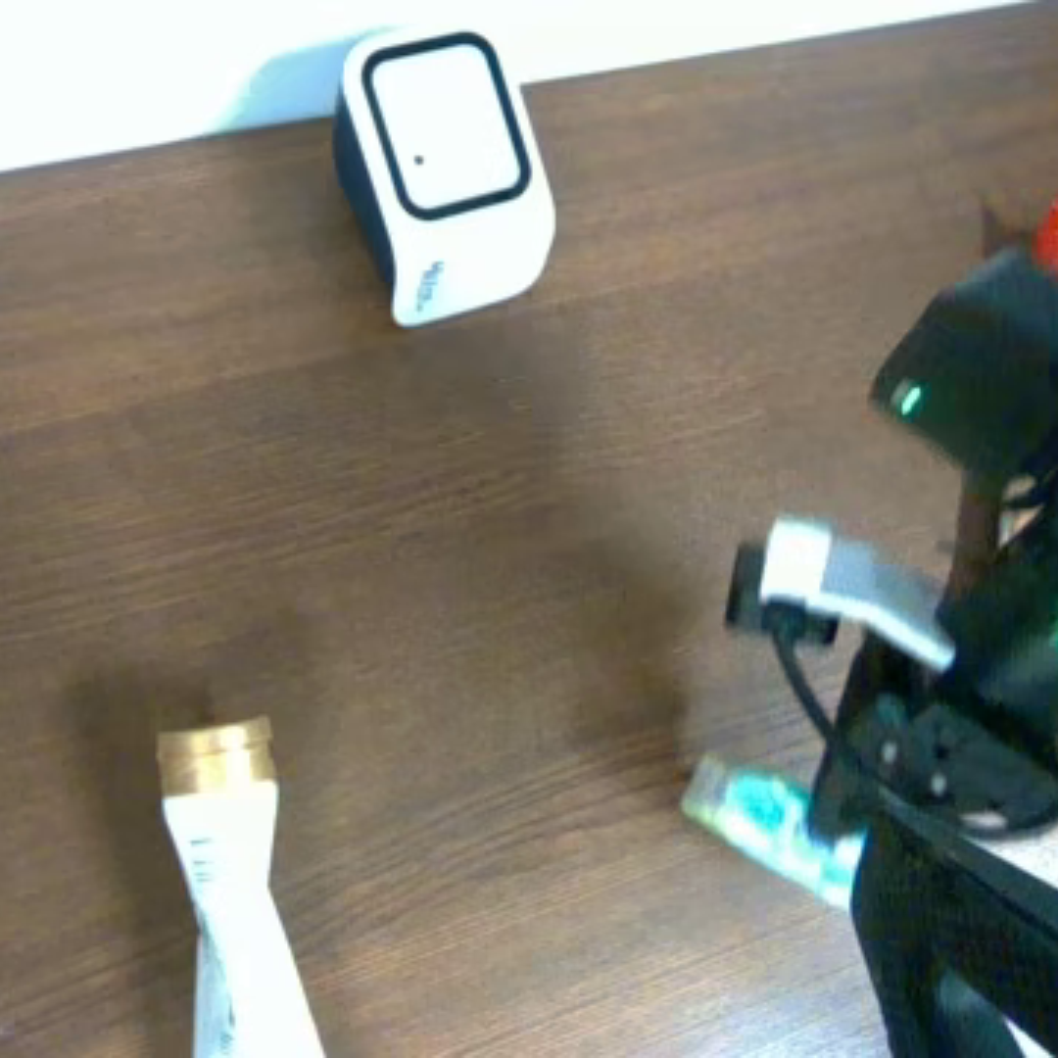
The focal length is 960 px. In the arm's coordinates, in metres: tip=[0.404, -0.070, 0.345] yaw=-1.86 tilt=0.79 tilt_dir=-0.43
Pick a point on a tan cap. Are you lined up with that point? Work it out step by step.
Tan cap: pixel (218, 759)
Spot straight below the gripper: (279, 857)
Gap right in the picture ≈ -0.028 m
Gap up in the picture ≈ 0.038 m
Picture right, in the arm's axes = (cos(yaw), sin(yaw)) = (cos(-1.86), sin(-1.86)) = (-0.285, -0.958)
Picture up, in the arm's axes = (-sin(yaw), cos(yaw)) = (0.958, -0.285)
Move = gap right × picture right + gap up × picture up = -0.028 × (-0.285, -0.958) + 0.038 × (0.958, -0.285) = (0.044, 0.016) m
New position = tip + move = (0.404, -0.070) + (0.044, 0.016) = (0.448, -0.054) m
Length of the move = √(0.044² + 0.016²) = 0.047 m
Lined up (within 0.02 m)? 0.047 ≥ 0.02, so no
